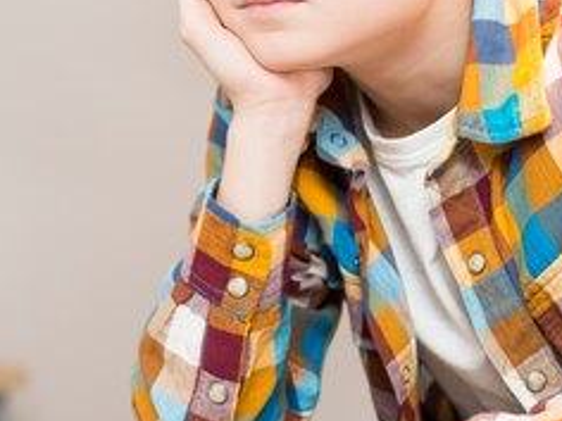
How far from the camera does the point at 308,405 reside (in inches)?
58.1

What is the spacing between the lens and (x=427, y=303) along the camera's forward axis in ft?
4.70

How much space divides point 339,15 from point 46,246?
2.12 metres

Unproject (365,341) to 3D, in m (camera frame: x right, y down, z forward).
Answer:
(0.07, 0.10, 1.49)

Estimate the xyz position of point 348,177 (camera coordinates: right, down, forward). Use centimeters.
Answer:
(5, -3, 145)

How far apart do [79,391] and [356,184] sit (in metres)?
2.05

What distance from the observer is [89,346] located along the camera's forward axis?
3406 mm

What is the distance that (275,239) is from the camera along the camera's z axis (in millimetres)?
1362

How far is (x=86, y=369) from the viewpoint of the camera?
3402 millimetres

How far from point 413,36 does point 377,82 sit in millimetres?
55

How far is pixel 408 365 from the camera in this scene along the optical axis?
142 cm

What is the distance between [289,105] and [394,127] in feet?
0.47

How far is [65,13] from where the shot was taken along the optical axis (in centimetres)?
337

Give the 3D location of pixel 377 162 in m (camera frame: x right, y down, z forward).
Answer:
(0.07, -0.04, 1.46)

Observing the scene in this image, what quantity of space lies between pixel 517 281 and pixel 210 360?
0.23 metres

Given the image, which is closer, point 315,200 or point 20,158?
point 315,200

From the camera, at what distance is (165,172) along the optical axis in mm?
3464

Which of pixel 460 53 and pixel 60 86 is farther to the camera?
pixel 60 86

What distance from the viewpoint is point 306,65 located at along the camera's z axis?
134cm

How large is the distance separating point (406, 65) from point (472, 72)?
95 millimetres
